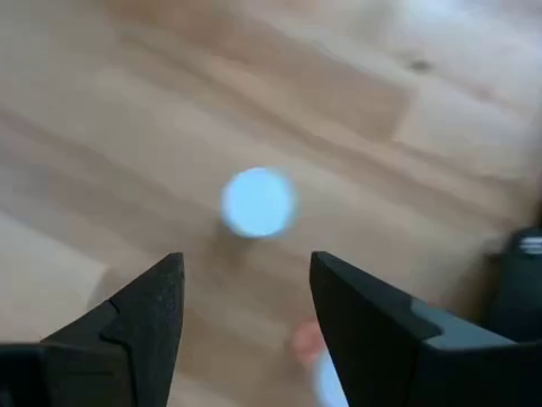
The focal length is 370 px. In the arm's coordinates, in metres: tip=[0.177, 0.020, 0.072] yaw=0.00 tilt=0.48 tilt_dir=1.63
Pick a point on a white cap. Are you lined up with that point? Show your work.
White cap: at (258, 198)
Going straight down, the gripper lands at: (242, 258)
Gap right in the image ≈ 0.003 m
Gap up in the image ≈ 0.024 m
Image right, in the arm's axes = (cos(yaw), sin(yaw)) = (cos(0.00), sin(0.00)) = (1.000, 0.000)
Image up, in the arm's axes = (-sin(yaw), cos(yaw)) = (0.000, 1.000)
Move = gap right · image right + gap up · image up = 0.003 · (1.000, 0.000) + 0.024 · (0.000, 1.000) = (0.003, 0.024) m
Goal = tip + move = (0.177, 0.020) + (0.003, 0.024) = (0.180, 0.044) m
Distance to move = √(0.003² + 0.024²) = 0.024 m
Lined up (within 0.02 m)? 0.024 ≥ 0.02, so no
